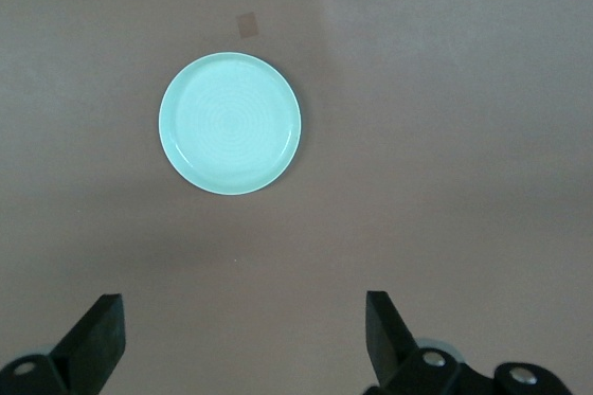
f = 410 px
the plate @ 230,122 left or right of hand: Left
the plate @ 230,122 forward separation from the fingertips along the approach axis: 0.390 meters
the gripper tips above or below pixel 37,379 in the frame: Above
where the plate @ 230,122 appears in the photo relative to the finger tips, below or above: Above
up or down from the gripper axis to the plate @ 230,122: Up
